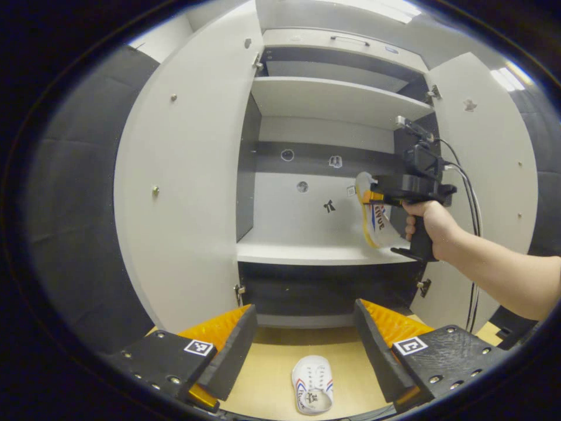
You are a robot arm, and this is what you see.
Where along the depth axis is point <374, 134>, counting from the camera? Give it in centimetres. 52.5 centimetres
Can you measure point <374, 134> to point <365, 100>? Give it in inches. 7.5 inches
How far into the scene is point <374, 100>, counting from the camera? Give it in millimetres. 356 millimetres
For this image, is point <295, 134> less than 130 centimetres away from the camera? Yes
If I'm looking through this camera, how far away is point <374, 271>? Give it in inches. 22.9 inches
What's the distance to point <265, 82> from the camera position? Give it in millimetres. 337 millimetres
